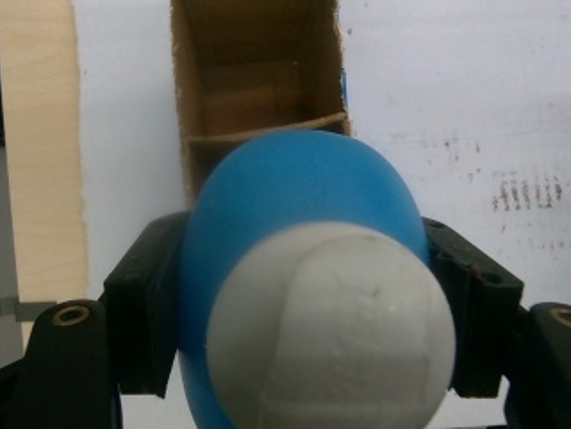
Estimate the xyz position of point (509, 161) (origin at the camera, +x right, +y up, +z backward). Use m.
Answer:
(0.226, 0.053, -0.410)

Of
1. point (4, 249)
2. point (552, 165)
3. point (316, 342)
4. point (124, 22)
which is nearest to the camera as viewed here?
point (316, 342)

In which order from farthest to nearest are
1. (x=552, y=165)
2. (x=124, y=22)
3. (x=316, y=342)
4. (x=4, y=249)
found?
(x=4, y=249)
(x=552, y=165)
(x=124, y=22)
(x=316, y=342)

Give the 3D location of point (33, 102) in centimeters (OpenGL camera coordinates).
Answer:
(-26.5, 11.7, -38.4)

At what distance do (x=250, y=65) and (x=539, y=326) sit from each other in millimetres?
365

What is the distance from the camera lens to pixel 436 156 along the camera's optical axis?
404mm

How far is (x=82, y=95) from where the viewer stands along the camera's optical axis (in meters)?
0.380

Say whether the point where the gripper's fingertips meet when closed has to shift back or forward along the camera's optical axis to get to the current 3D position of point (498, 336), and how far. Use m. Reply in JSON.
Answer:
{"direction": "back", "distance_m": 0.036}

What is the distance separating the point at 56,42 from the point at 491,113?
1.485 feet

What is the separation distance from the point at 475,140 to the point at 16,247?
1.609 feet

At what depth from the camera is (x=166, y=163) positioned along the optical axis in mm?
388

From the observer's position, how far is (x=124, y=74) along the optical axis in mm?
382

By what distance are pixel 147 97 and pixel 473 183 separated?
0.343m

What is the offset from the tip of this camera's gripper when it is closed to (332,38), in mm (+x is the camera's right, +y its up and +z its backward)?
(28, 116, -128)

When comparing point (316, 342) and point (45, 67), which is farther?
point (45, 67)

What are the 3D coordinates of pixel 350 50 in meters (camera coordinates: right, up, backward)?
(0.065, 0.164, -0.395)

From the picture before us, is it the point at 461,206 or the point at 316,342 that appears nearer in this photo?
the point at 316,342

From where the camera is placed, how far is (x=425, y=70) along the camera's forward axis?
401 millimetres

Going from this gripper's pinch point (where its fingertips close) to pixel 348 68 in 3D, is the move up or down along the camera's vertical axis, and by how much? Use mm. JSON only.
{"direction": "up", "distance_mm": 154}

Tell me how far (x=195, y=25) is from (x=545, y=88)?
0.353 meters

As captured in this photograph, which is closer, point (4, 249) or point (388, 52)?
point (388, 52)

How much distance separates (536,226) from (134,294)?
1.467ft

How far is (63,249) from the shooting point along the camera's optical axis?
0.391 m

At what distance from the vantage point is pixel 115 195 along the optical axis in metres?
0.386

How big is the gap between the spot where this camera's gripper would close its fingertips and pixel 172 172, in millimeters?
303

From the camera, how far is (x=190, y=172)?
22.3 cm

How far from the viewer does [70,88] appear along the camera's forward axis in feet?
1.261
